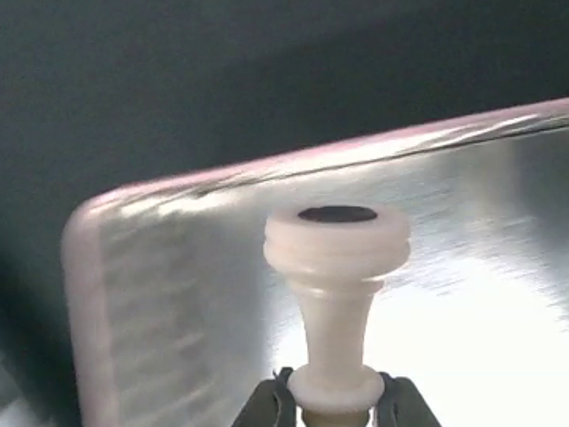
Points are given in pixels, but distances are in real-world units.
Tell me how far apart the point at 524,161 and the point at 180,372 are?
0.118 meters

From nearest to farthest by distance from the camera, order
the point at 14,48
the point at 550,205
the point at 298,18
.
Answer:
the point at 550,205
the point at 298,18
the point at 14,48

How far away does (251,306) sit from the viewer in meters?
0.192

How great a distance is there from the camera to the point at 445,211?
0.165 metres

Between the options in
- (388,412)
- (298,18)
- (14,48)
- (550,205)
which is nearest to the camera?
(388,412)

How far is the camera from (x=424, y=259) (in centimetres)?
16.8

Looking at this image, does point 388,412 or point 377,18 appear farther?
point 377,18

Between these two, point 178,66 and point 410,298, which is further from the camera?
point 178,66

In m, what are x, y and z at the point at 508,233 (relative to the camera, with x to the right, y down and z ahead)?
(0.059, 0.005, 0.159)

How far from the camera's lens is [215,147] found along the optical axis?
0.649ft

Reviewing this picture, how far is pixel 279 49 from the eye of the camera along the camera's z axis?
0.187 m

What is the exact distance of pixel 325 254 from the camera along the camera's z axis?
76 mm

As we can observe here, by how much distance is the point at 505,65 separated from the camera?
0.521 ft

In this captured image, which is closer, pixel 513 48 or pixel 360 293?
pixel 360 293

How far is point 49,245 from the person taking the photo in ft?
0.752

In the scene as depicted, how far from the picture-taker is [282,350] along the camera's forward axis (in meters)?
0.188

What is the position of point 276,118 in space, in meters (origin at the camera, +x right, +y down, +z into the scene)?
(-0.002, -0.029, 0.188)

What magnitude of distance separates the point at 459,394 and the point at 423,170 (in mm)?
62

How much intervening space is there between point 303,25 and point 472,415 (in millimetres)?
121

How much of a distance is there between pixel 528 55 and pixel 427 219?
0.051m

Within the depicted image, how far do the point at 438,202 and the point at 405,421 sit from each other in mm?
100

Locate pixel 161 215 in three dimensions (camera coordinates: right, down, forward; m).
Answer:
(-0.037, 0.000, 0.189)

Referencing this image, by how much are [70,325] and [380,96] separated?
138mm
